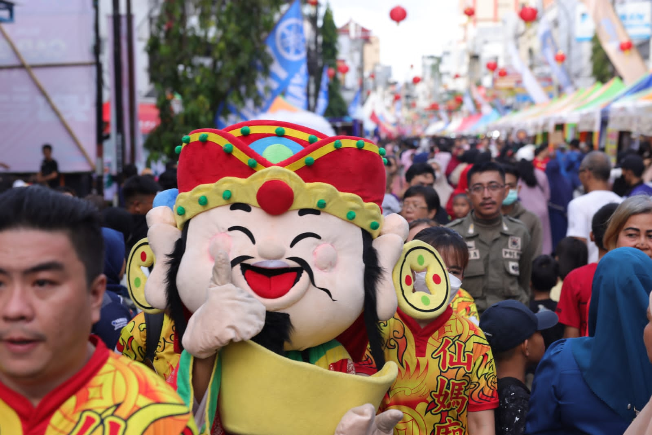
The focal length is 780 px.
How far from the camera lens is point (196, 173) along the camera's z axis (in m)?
2.55

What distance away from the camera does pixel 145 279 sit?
2.76 m

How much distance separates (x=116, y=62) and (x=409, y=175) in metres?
4.22

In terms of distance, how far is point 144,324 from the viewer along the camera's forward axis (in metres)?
3.11

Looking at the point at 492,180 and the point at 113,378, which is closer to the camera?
the point at 113,378

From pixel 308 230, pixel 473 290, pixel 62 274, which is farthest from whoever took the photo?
pixel 473 290

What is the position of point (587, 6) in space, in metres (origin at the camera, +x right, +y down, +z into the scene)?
(6.56, -5.30, 19.56)

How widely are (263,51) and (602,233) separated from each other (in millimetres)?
8872

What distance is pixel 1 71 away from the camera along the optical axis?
34.6ft

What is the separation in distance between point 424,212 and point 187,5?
8.29m

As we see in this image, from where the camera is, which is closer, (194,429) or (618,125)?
(194,429)

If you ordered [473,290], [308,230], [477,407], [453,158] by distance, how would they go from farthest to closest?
[453,158]
[473,290]
[477,407]
[308,230]

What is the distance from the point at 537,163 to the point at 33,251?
37.1 ft

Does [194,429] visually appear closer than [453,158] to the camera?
Yes

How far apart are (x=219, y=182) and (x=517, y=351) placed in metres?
1.66

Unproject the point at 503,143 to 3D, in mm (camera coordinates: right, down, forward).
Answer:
(6716, -2798, 29500)

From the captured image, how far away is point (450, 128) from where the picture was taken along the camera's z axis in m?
59.7

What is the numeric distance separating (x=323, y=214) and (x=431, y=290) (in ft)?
1.67

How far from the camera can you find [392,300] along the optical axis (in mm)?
2506

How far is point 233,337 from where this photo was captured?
86.8 inches

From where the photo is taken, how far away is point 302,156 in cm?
246

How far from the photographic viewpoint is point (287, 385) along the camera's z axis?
7.70 feet

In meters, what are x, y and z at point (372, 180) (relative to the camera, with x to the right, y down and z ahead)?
(0.15, -0.12, 2.59)
